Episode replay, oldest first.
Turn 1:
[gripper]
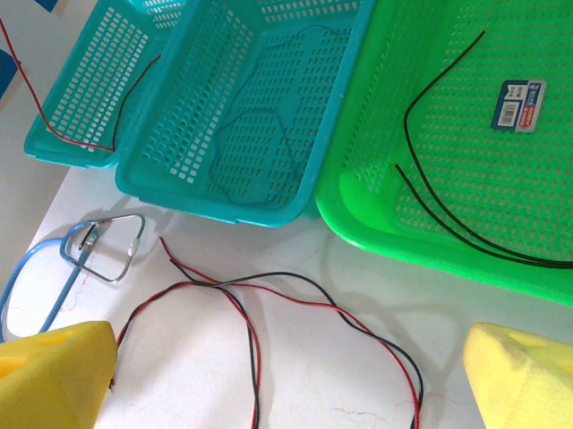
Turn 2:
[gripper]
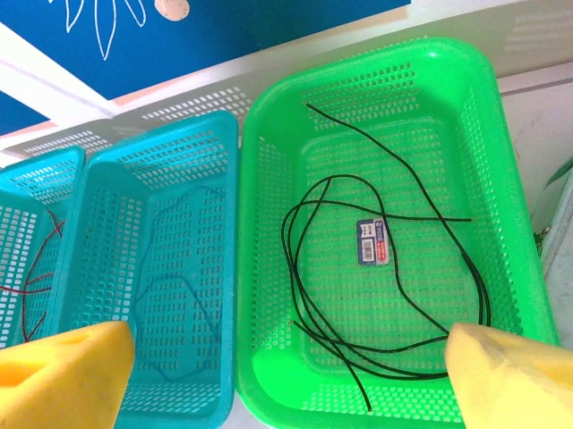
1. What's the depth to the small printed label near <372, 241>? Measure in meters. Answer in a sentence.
The depth is 0.409 meters.
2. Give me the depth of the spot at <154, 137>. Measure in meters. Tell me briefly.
Looks like 0.469 meters.
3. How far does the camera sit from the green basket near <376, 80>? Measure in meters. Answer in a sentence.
I'd estimate 0.398 meters.
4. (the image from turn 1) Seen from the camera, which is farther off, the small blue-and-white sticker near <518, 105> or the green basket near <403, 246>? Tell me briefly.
the small blue-and-white sticker
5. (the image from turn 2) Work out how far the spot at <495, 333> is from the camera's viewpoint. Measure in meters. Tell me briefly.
Roughly 0.083 meters from the viewpoint.
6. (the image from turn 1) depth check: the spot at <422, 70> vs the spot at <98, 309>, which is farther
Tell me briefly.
Probably the spot at <98, 309>.
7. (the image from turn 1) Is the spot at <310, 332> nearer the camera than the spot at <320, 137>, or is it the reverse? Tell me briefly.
Should be the spot at <320, 137>.
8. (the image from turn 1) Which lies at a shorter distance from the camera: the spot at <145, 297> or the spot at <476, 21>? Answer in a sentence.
The spot at <476, 21> is in front.
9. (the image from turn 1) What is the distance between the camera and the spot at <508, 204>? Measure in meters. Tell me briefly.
Looks like 0.303 meters.
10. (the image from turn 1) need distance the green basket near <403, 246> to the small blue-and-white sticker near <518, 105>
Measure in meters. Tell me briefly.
~0.202 meters
